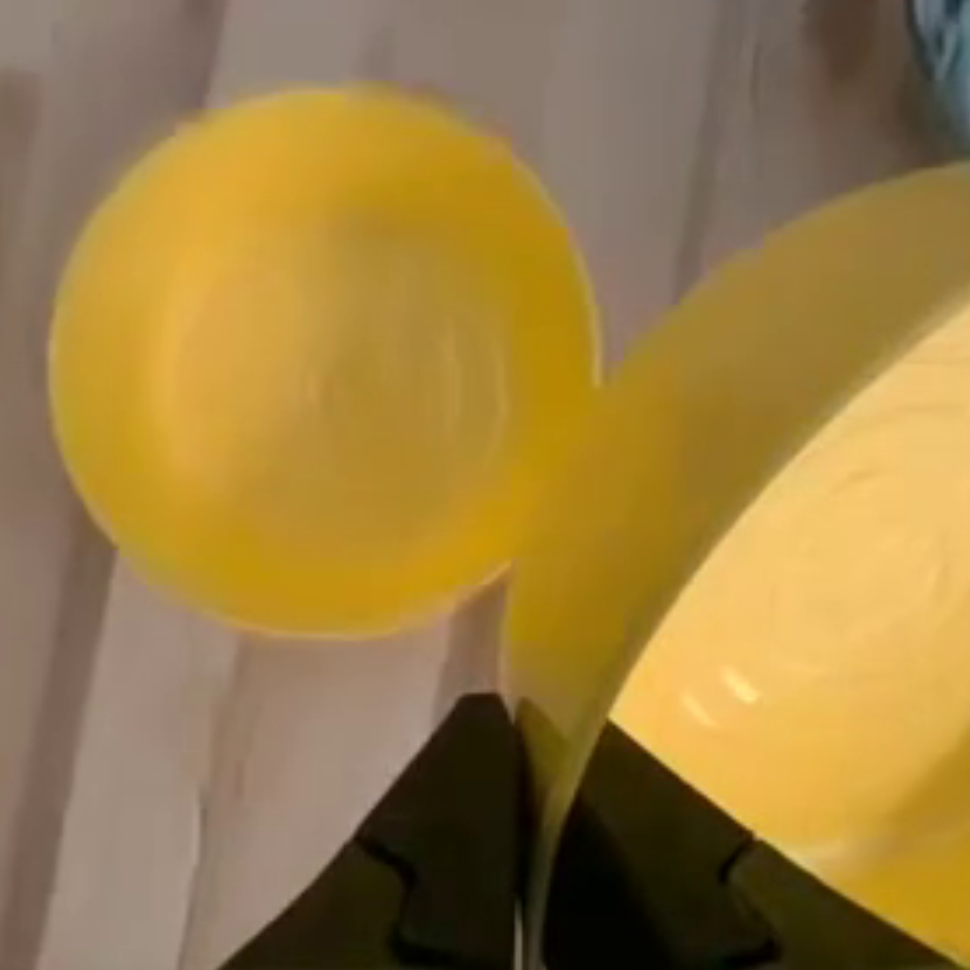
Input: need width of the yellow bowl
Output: Roughly 11.9 centimetres.
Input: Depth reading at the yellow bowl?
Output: Roughly 28.8 centimetres.
